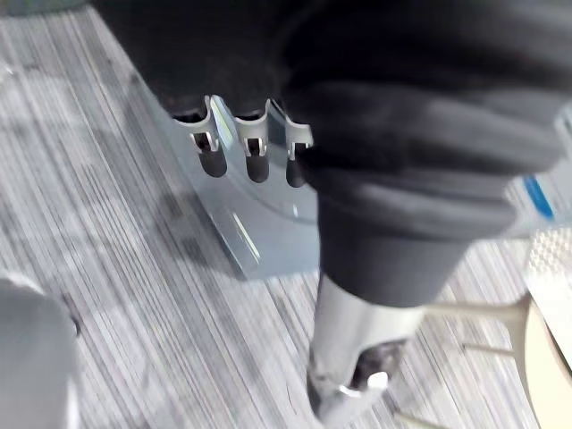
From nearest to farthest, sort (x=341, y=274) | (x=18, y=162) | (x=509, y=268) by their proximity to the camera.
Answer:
(x=341, y=274) → (x=18, y=162) → (x=509, y=268)

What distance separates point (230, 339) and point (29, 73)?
68.9cm

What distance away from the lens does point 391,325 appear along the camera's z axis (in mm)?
83

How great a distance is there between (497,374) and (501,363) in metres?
0.058

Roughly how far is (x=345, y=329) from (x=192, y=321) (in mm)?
585

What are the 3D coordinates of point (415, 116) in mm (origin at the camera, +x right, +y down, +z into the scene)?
(20, -17, 43)

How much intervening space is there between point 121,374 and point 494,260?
4.616 feet

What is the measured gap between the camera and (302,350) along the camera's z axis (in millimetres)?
698

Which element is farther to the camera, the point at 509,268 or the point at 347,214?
the point at 509,268

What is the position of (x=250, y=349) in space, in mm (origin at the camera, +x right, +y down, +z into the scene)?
(-100, 301, 638)

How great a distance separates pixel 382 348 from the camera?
88 mm

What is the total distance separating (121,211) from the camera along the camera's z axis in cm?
56.4

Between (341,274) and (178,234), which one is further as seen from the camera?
(178,234)

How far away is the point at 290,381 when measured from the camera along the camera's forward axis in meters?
0.669

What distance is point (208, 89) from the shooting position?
7.3 centimetres

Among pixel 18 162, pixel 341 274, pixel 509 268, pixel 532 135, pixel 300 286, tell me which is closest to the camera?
pixel 532 135

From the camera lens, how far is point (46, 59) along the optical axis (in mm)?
547

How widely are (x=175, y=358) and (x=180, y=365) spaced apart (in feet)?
0.063

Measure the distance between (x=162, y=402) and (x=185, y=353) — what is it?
94mm

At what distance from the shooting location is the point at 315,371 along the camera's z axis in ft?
0.344

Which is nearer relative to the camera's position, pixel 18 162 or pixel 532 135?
pixel 532 135

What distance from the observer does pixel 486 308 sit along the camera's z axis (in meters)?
0.505

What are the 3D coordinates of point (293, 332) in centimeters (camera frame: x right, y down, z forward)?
(0.2, 28.4, 69.5)
